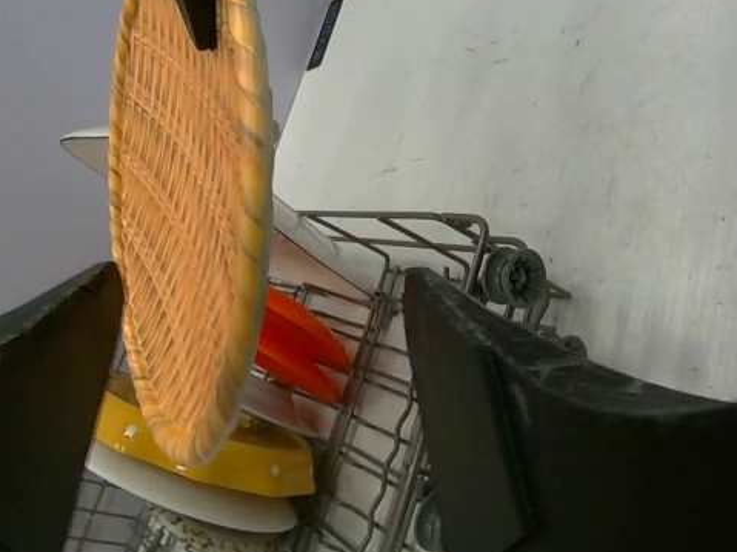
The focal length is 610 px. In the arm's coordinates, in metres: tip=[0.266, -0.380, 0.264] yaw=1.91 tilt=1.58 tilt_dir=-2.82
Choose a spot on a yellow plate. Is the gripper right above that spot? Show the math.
Yellow plate: pixel (265, 460)
Where the gripper would land: (712, 477)
Error right in the picture ≈ -0.217 m
Error up in the picture ≈ 0.045 m
Picture right, in the arm's axes = (cos(yaw), sin(yaw)) = (cos(1.91), sin(1.91)) = (-0.333, 0.943)
Picture up, in the arm's axes = (-sin(yaw), cos(yaw)) = (-0.943, -0.333)
Move = error right × picture right + error up × picture up = -0.217 × (-0.333, 0.943) + 0.045 × (-0.943, -0.333) = (0.030, -0.220) m
New position = tip + move = (0.266, -0.380) + (0.030, -0.220) = (0.296, -0.600) m
Length of the move = √(0.030² + (-0.220)²) = 0.222 m
Lined up (within 0.02 m)? 0.222 ≥ 0.02, so no
